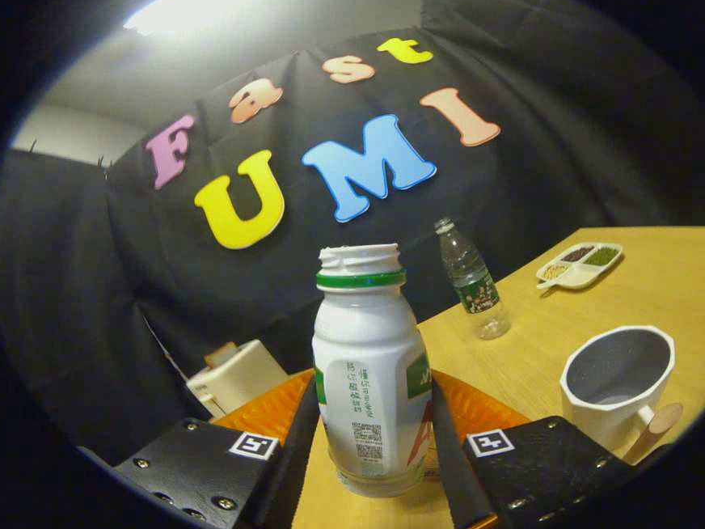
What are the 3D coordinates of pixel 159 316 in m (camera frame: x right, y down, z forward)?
(-0.712, 0.212, 0.766)

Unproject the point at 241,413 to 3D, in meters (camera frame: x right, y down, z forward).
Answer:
(-0.048, 0.070, 0.086)

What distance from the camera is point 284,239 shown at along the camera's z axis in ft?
2.50

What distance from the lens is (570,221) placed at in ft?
2.15

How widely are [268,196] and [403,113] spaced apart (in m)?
0.56

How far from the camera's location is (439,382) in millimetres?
113

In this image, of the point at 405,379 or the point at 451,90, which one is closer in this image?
the point at 405,379

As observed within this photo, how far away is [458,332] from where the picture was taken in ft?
1.38

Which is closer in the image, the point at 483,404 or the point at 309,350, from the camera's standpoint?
the point at 483,404

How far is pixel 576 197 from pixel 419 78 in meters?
0.77

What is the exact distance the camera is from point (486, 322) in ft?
1.08

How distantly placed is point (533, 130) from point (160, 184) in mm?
1421

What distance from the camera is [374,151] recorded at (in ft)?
2.50

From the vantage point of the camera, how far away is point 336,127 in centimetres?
78.6

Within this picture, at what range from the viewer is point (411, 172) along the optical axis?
74.5 centimetres

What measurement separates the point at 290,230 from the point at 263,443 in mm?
740

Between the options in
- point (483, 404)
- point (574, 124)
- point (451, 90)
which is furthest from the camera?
point (451, 90)

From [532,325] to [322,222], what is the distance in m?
0.62

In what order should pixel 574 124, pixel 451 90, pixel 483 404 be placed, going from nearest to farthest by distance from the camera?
pixel 483 404
pixel 574 124
pixel 451 90

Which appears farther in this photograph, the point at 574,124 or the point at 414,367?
the point at 574,124

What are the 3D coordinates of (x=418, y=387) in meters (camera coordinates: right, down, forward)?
(0.027, 0.059, 0.098)

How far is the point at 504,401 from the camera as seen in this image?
181 mm

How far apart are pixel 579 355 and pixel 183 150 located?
1.26 metres
